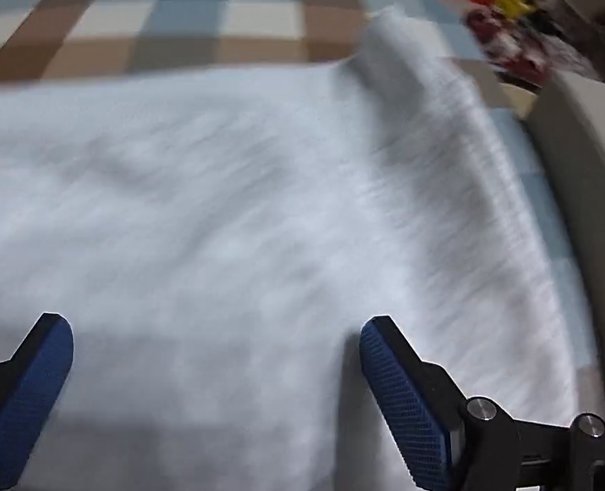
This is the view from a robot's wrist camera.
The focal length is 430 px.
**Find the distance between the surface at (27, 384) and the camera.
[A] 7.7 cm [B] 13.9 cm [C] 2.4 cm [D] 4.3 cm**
[A]

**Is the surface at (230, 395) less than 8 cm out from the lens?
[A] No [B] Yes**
[A]

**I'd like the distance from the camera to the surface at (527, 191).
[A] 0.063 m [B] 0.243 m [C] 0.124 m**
[B]

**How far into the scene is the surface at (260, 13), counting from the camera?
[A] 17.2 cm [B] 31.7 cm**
[B]

